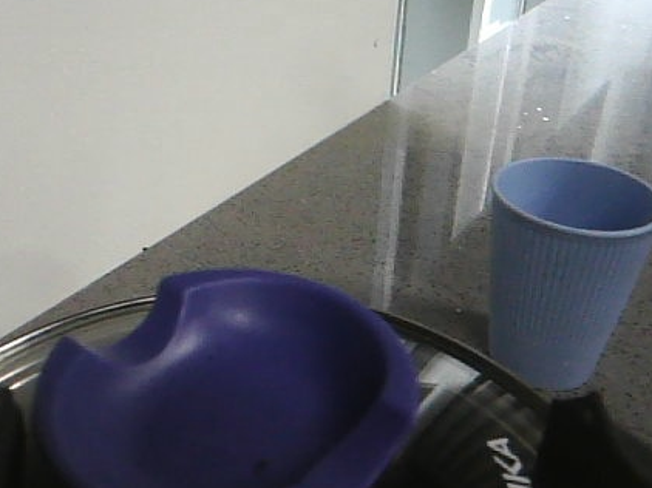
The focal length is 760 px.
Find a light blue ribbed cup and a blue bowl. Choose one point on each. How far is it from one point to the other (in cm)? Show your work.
Light blue ribbed cup: at (561, 272), depth ≈ 37.5 cm
Blue bowl: at (240, 422), depth ≈ 12.7 cm
Offset across the image ≈ 14.3 cm
Depth offset = 37.5 - 12.7 = 24.8 cm
Straight-line distance = √(offset across the image² + depth offset²) = √(14.3² + 24.8²) = 28.6 cm
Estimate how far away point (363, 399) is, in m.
0.129
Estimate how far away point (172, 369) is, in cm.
13.5
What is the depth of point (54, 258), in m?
0.462
